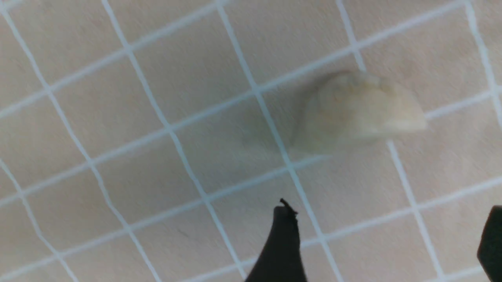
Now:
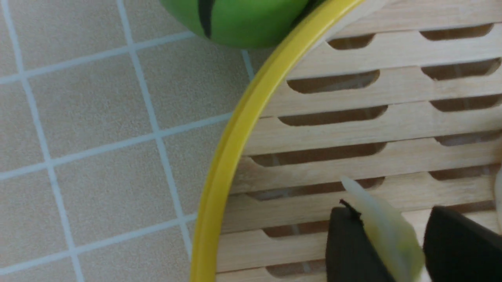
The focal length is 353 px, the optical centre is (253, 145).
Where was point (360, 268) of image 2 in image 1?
on the gripper
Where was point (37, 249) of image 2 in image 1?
out of view
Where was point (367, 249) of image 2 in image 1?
on the gripper
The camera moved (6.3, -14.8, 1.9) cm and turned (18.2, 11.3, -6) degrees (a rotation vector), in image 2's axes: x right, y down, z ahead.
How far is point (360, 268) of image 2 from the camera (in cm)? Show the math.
Match in image 1: it moves with the camera, so can't triangulate
Depth by eye: about 8.5 cm
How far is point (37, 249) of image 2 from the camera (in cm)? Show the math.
Match in image 1: out of view, so can't triangulate
Depth by eye: about 15.8 cm
